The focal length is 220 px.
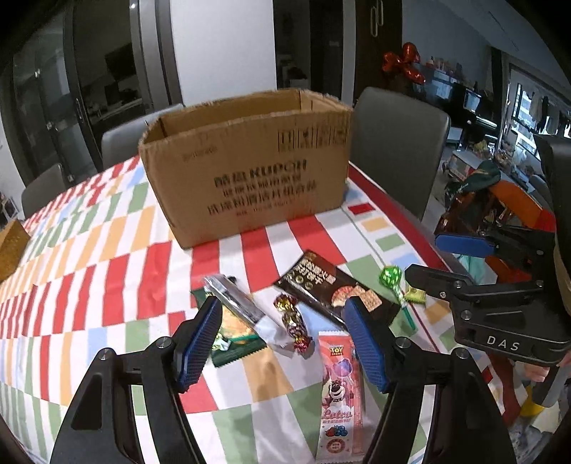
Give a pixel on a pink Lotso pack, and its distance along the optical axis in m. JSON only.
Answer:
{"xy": [339, 392], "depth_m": 0.145}

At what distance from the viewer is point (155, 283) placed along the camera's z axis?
23.6 cm

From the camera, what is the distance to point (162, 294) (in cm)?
22.6

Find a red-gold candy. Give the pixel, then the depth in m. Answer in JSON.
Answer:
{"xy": [293, 321], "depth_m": 0.190}

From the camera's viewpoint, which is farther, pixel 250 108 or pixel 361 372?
pixel 250 108

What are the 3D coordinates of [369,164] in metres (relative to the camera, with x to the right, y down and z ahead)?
(0.318, -0.289, 0.727)

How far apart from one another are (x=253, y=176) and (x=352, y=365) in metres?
0.208

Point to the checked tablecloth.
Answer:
(89,271)

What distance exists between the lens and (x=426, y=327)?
0.185m

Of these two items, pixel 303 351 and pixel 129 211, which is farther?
pixel 129 211

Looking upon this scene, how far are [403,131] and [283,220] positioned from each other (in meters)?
0.570

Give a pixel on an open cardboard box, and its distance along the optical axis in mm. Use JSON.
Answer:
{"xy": [246, 167], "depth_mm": 214}

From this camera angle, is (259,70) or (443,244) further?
(259,70)

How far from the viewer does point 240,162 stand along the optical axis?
207 millimetres

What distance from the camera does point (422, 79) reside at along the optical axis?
1528 mm

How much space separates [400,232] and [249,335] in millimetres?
238

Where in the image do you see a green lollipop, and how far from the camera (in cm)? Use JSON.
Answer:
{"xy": [392, 281], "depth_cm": 20.9}

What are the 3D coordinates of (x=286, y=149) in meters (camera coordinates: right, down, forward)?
(0.003, -0.096, 0.213)

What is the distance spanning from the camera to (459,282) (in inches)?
3.89

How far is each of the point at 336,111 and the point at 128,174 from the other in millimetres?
539

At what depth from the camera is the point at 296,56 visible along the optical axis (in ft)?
8.775

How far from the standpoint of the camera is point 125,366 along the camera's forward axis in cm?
6.0

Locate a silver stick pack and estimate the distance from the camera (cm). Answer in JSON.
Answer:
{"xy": [235, 299], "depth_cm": 19.2}
